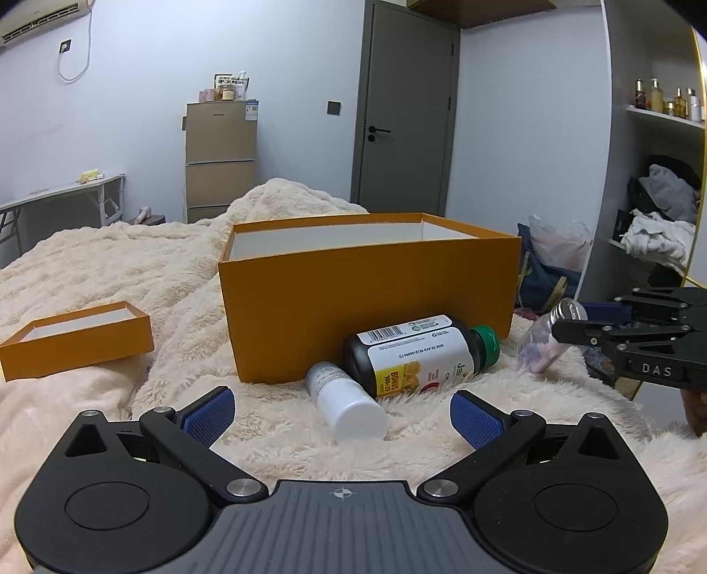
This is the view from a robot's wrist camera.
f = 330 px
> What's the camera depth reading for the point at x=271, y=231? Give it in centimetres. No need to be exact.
44 centimeters
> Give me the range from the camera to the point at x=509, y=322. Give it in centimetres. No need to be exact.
34 centimeters
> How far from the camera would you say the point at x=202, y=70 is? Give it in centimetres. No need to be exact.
152 centimeters
